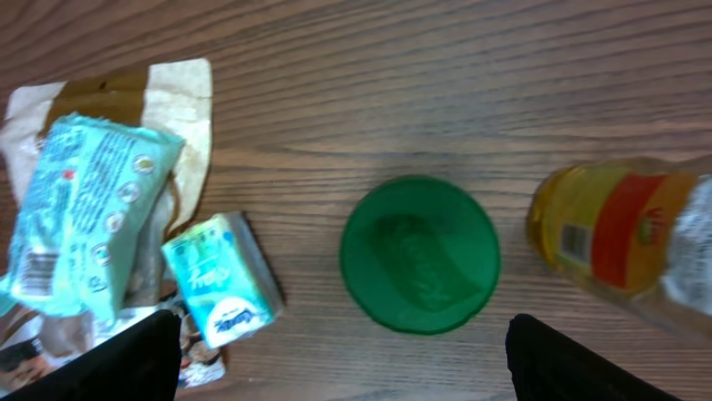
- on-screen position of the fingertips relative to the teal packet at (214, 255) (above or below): Below
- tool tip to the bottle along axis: 4.4 centimeters
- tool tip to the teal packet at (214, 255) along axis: 11.5 centimeters
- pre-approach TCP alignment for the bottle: Right: 9.6 centimeters; up: 1.1 centimeters
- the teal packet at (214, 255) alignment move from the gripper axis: Left: 8.6 centimeters; down: 5.3 centimeters
